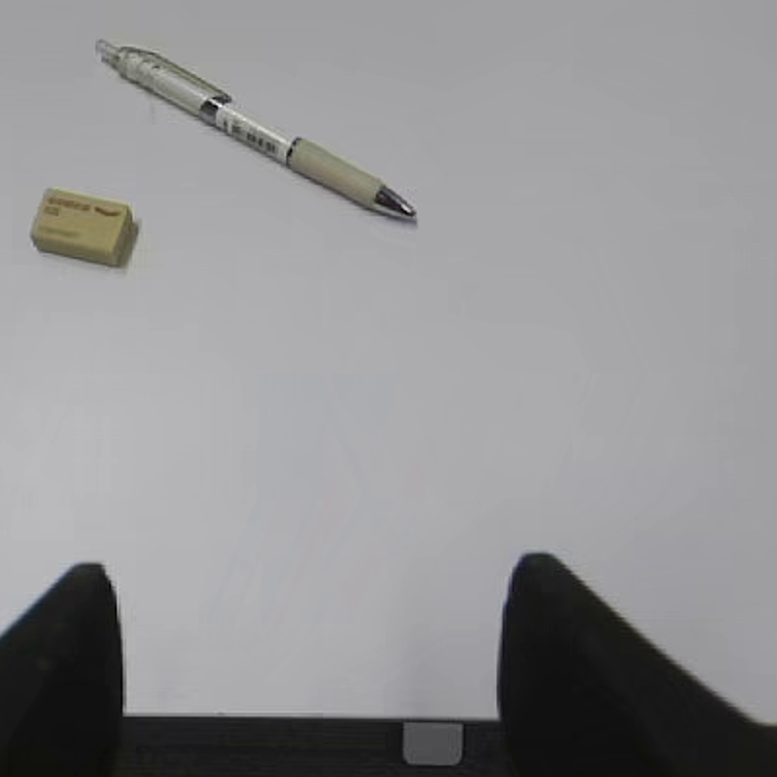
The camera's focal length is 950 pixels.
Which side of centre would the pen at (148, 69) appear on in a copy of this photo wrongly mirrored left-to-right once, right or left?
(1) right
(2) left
1
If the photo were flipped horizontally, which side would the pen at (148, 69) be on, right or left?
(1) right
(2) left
1
